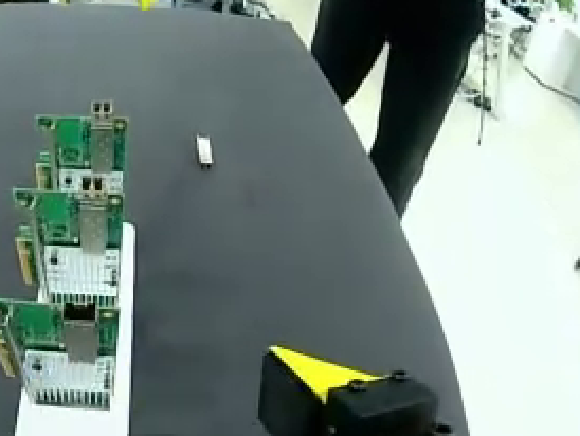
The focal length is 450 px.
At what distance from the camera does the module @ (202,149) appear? Around 506 mm.
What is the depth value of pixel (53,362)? Around 211 mm.
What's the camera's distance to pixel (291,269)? Around 424 mm.
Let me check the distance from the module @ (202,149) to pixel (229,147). Around 38 mm.
